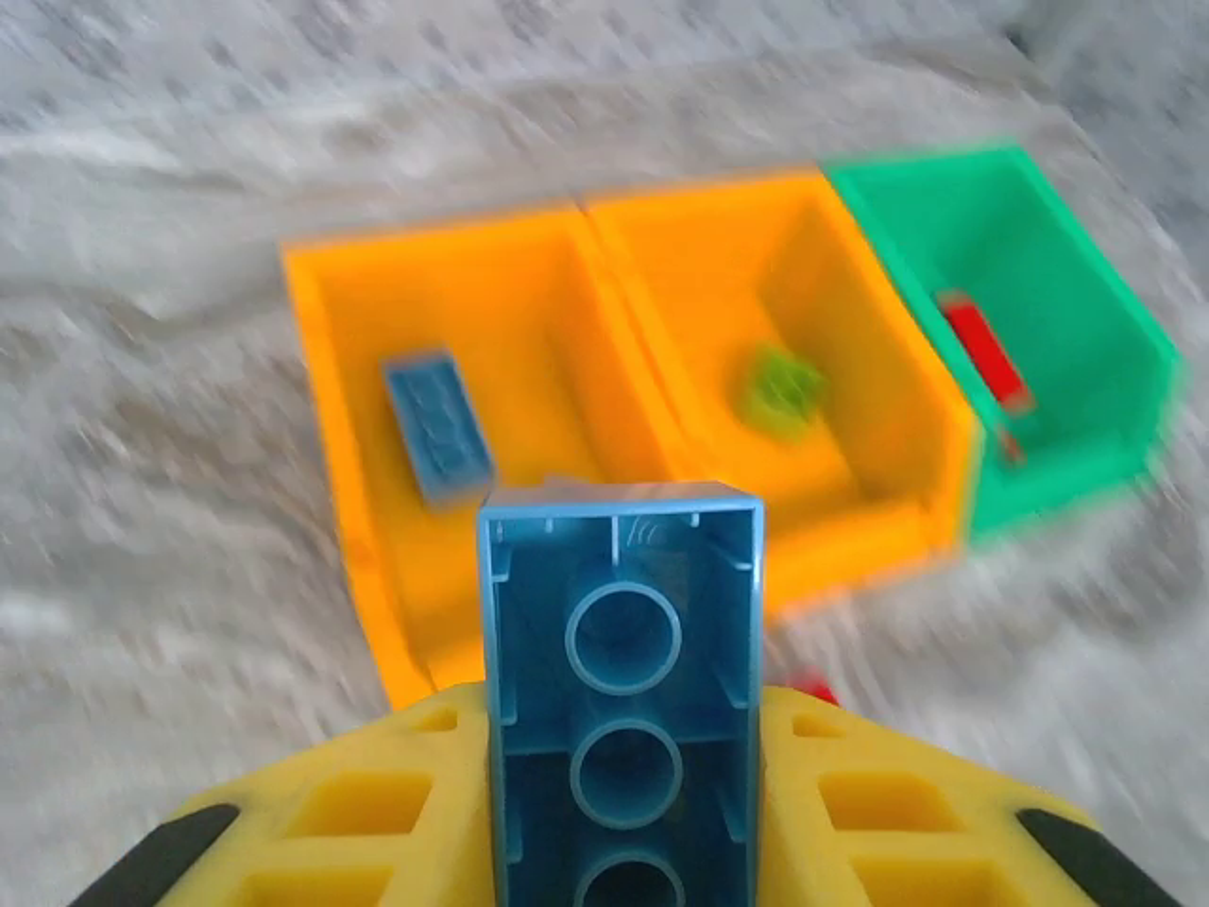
- the blue lego at x=442, y=435 width (real): 3 centimetres
- viewer distance to the blue lego at x=442, y=435: 31 centimetres
